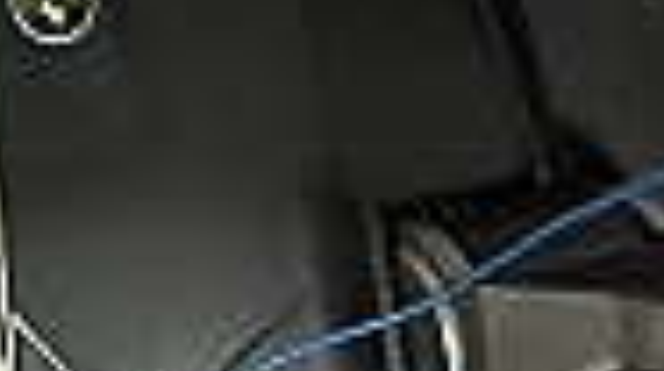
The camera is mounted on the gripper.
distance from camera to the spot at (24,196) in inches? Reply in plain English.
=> The z-distance from the camera to the spot at (24,196) is 15 inches.
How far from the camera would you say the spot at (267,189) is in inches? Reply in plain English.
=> The spot at (267,189) appears at a camera distance of 17 inches.
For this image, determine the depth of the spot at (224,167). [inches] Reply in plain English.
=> The image puts the spot at (224,167) at a depth of 17 inches.
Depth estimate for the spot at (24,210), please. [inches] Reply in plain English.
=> From the lens, the spot at (24,210) is about 15 inches away.
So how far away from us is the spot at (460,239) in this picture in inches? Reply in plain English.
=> The range from the camera to the spot at (460,239) is 15 inches.
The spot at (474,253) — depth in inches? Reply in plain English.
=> Along the camera's viewing axis, the spot at (474,253) is 15 inches out.
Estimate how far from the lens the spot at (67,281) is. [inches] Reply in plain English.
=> The spot at (67,281) has a depth from the camera of 15 inches.
